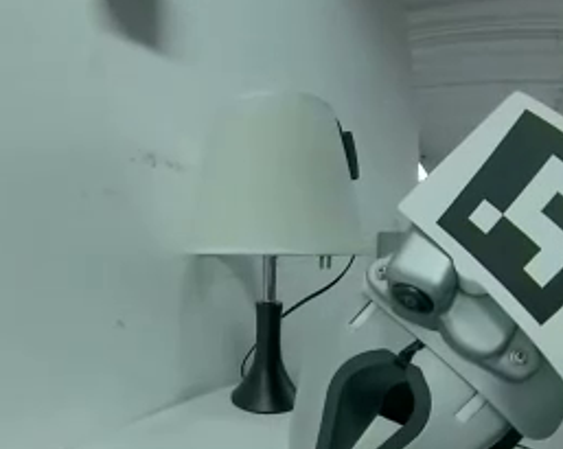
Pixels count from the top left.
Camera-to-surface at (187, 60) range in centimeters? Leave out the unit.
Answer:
46.7
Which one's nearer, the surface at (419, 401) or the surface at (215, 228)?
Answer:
surface at (419, 401)
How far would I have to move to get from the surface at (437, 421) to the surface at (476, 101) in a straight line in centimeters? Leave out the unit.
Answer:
413.4
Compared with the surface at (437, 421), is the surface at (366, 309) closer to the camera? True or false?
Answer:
False
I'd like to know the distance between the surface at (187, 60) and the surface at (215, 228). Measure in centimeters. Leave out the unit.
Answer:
28.0
